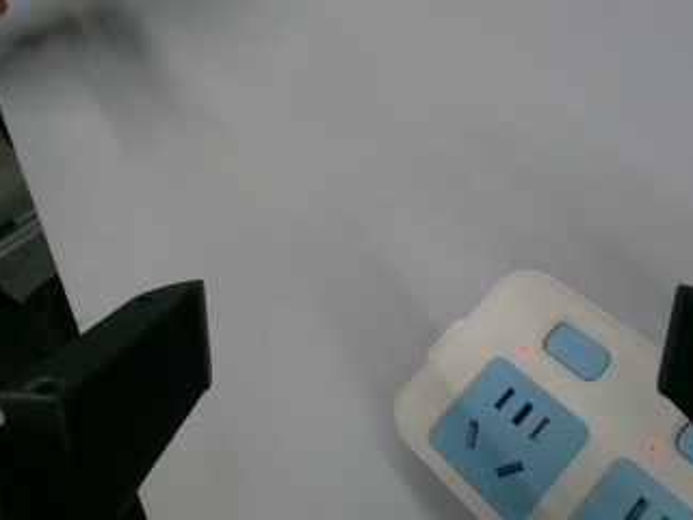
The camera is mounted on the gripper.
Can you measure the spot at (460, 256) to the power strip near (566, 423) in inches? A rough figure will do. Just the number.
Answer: 3
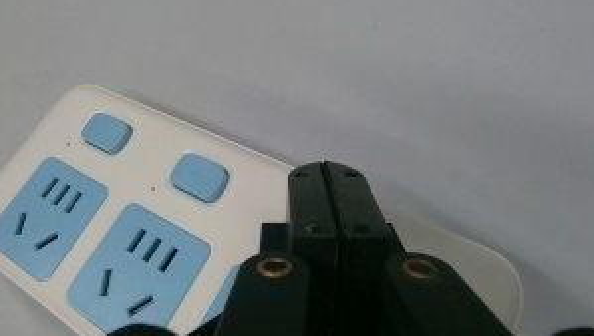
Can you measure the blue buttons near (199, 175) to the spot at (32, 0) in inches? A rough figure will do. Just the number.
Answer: 8
